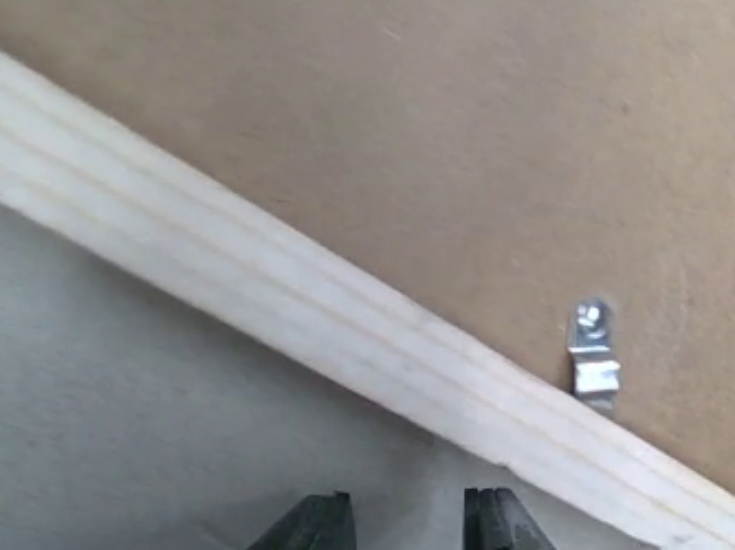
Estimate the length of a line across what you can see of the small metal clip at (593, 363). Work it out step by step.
True size ≈ 1.8 cm
Opposite edges: (590, 300), (596, 410)
Size in the image = sqrt((596 - 590)^2 + (410 - 300)^2) = 110 px
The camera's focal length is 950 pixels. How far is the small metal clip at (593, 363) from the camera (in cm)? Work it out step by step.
Depth = focal length * true size / size in the image = 950 * 1.8 / 110 = 15.5 cm
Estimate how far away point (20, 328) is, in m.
0.120
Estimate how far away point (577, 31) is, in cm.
14.6
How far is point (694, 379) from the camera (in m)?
0.169
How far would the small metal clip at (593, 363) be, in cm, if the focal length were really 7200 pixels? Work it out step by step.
Depth = focal length * true size / size in the image = 7200 * 1.8 / 110 = 117.8 cm
